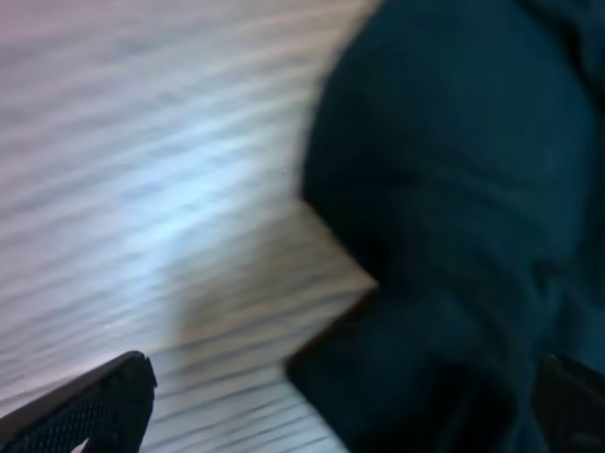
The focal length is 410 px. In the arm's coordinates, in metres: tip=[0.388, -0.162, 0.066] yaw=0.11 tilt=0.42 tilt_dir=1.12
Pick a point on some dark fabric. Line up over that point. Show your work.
Dark fabric: at (527, 184)
Going straight down, the gripper lands at: (301, 297)
Gap right in the image: about 0.101 m
Gap up in the image: about 0.046 m
Image right, in the arm's axes = (cos(yaw), sin(yaw)) = (cos(0.11), sin(0.11)) = (0.994, 0.110)
Image up, in the arm's axes = (-sin(yaw), cos(yaw)) = (-0.110, 0.994)
Move = gap right * image right + gap up * image up = 0.101 * (0.994, 0.110) + 0.046 * (-0.110, 0.994) = (0.095, 0.057) m
Target = tip + move = (0.388, -0.162) + (0.095, 0.057) = (0.483, -0.105) m
Length of the move = sqrt(0.095^2 + 0.057^2) = 0.111 m
Already lined up (within 0.02 m)? 0.111 >= 0.02, so no
